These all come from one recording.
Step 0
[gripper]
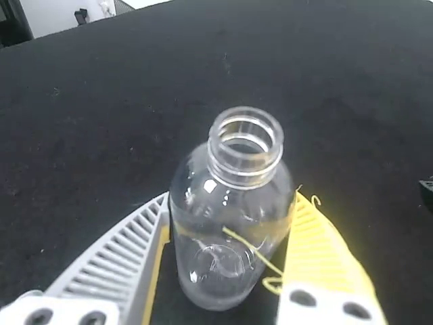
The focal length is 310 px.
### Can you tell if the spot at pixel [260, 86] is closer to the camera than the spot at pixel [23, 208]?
No

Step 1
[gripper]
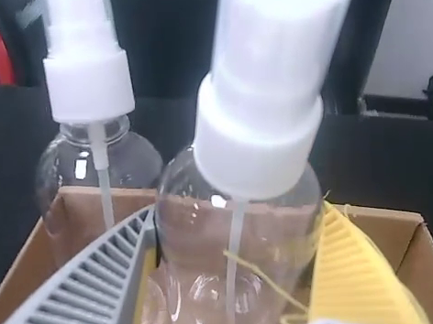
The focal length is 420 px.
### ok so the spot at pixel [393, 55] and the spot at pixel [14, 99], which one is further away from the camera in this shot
The spot at pixel [393, 55]

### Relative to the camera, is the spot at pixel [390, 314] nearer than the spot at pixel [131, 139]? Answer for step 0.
Yes

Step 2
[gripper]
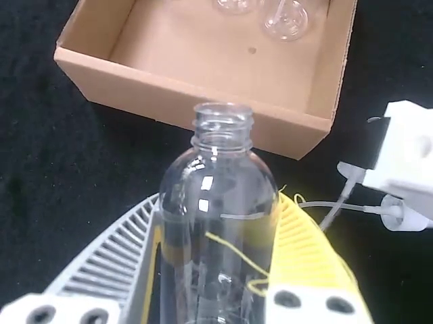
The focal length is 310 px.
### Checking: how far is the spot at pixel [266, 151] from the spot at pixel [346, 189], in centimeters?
5.7 centimetres

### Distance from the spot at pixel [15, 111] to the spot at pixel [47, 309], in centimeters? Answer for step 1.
28.6 centimetres

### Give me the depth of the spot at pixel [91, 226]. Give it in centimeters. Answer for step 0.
22.5 centimetres

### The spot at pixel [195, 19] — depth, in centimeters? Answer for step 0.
49.7 centimetres

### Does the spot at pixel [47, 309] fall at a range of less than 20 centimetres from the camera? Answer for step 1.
Yes

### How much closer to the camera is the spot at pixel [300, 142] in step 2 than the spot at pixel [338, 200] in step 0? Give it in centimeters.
5.9 centimetres

